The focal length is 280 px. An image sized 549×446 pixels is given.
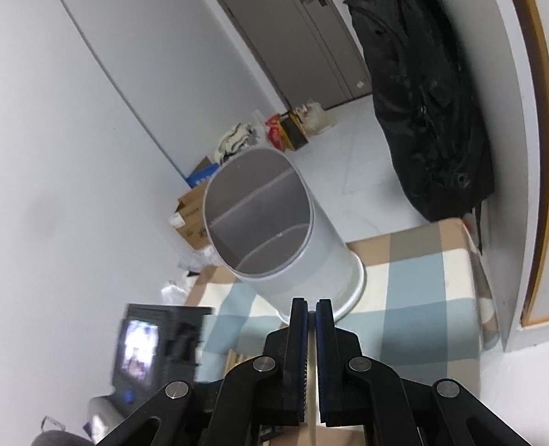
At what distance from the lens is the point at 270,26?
2031 millimetres

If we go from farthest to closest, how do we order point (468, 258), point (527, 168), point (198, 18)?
point (198, 18) > point (468, 258) > point (527, 168)

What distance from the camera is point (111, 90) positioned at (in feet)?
3.79

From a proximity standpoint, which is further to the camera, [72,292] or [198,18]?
[198,18]

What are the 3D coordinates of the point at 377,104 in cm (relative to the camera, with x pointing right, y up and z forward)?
(14.3, 17.3, 36.3)

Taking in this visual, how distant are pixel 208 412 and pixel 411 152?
1.383 ft

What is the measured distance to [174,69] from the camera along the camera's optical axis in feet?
5.10

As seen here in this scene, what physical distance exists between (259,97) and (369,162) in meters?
1.44

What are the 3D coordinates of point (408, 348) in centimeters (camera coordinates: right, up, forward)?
(11.7, -11.3, 21.3)

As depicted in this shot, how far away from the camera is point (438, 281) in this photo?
24.4 cm

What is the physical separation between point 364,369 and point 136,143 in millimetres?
1455

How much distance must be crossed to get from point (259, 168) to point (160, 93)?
1479 millimetres

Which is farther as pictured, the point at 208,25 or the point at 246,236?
the point at 208,25

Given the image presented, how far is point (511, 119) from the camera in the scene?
193 mm

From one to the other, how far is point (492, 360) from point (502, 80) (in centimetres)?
56.9

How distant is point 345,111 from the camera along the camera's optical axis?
2112mm

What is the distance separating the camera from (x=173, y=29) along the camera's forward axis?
5.158ft

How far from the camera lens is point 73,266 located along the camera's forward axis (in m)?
0.90

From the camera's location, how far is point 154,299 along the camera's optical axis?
1.16 metres

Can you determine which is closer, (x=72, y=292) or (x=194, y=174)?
(x=72, y=292)

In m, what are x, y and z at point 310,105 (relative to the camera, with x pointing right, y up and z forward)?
(0.252, 0.887, 1.985)

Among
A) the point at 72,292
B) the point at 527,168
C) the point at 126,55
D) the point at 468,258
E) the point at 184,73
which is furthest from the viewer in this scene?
the point at 184,73

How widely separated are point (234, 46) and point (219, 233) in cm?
249.1
